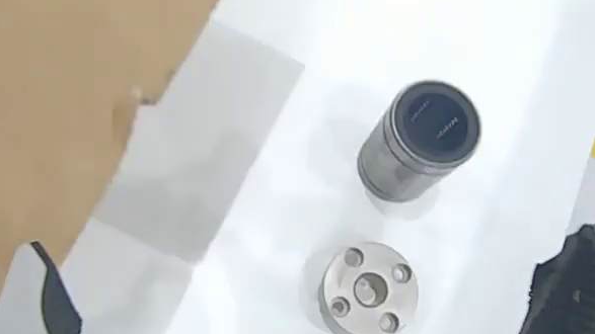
Would the horizontal pixel coordinate of the centre be smaller than that of the cylinder @ 423,114?
yes
If a waterline drawn on the image rose steadily from its bottom edge, which of the cylinder @ 423,114 or the round flange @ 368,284 would it reach first?
the round flange
